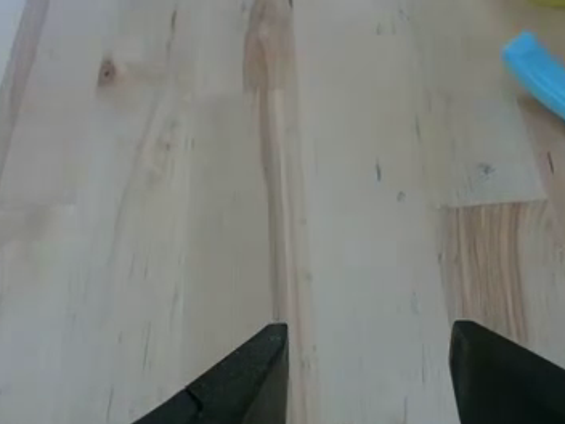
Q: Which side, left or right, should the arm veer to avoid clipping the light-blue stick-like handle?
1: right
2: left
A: 2
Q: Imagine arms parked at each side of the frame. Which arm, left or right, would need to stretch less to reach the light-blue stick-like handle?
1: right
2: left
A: 1
